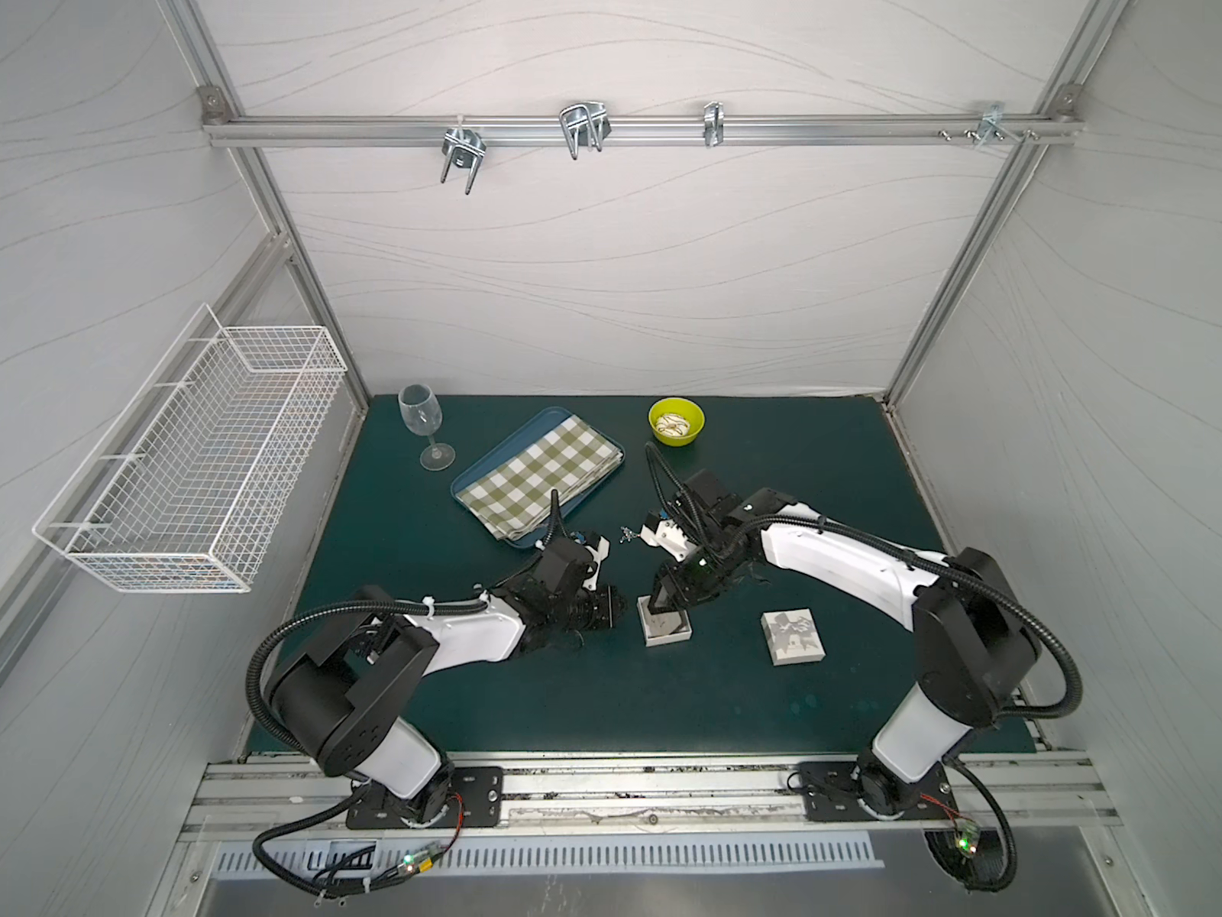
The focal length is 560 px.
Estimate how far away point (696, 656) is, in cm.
88.5
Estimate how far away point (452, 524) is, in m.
1.046
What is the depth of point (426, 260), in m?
1.012
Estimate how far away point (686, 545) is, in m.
0.802
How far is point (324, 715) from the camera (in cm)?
44.4
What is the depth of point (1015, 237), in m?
0.917
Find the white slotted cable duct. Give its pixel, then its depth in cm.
(329, 860), 73.1 cm
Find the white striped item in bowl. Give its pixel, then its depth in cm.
(672, 424), 115.4 cm
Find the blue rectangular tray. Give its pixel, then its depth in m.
(511, 449), 1.141 m
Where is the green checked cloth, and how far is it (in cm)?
(512, 500), 105.9 cm
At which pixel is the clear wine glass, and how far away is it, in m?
(419, 408), 0.997 m
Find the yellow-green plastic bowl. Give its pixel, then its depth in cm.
(693, 413), 116.5 cm
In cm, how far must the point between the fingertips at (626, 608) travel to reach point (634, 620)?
3.1
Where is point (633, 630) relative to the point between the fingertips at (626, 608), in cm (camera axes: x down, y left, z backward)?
3.9, -1.1, -1.0
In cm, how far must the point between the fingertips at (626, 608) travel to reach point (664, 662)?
10.0
